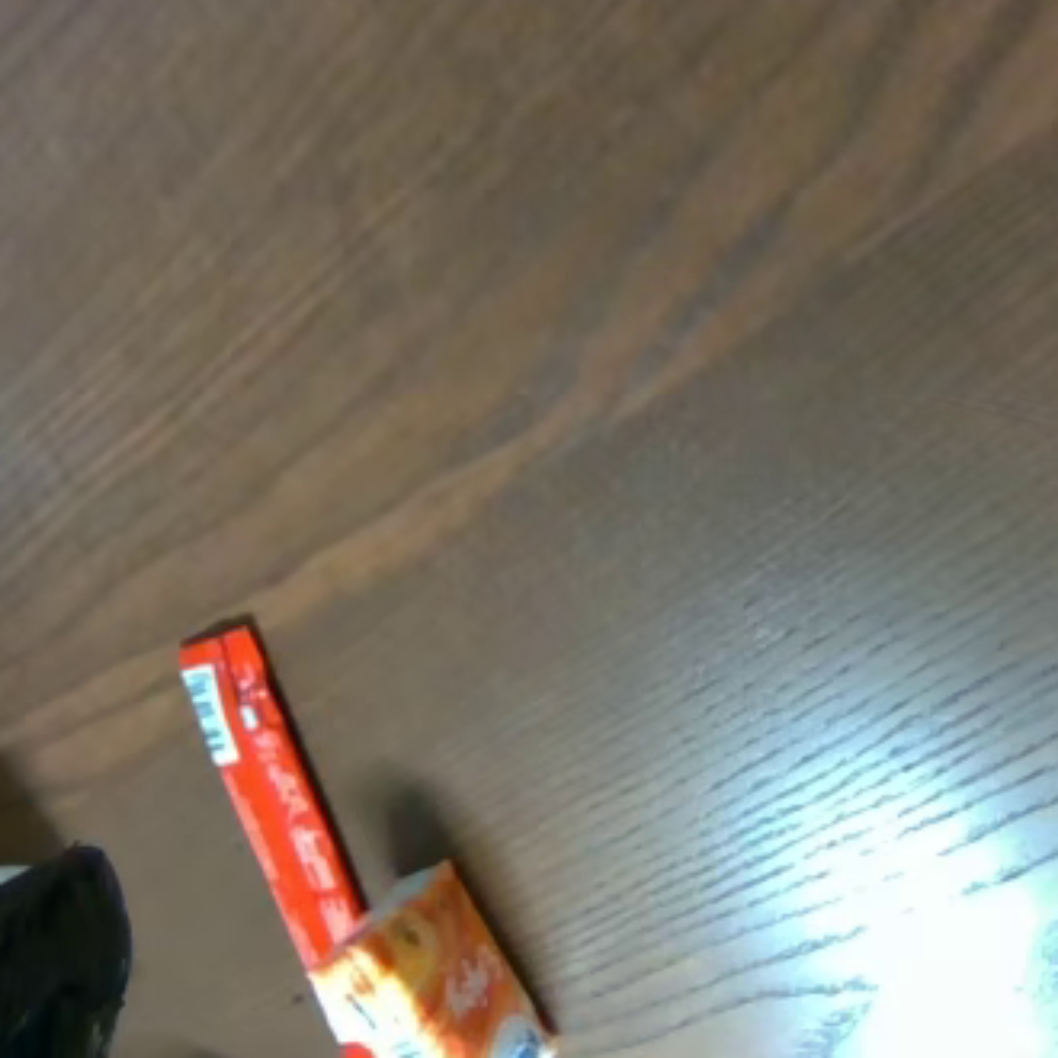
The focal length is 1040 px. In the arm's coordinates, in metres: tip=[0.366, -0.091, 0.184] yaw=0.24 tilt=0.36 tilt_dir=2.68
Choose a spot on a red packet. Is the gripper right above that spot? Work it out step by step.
Red packet: pixel (251, 738)
Going straight down, the gripper lands at: (838, 550)
Error right in the image ≈ -0.184 m
Error up in the image ≈ -0.071 m
Image right, in the arm's axes = (cos(yaw), sin(yaw)) = (cos(0.24), sin(0.24)) = (0.971, 0.238)
Image up, in the arm's axes = (-sin(yaw), cos(yaw)) = (-0.238, 0.971)
Move = error right · image right + error up · image up = -0.184 · (0.971, 0.238) + (-0.071) · (-0.238, 0.971) = (-0.162, -0.113) m
New position = tip + move = (0.366, -0.091) + (-0.162, -0.113) = (0.204, -0.204) m
Distance to move = √((-0.162)² + (-0.113)²) = 0.198 m
Lined up (within 0.02 m)? 0.198 ≥ 0.02, so no
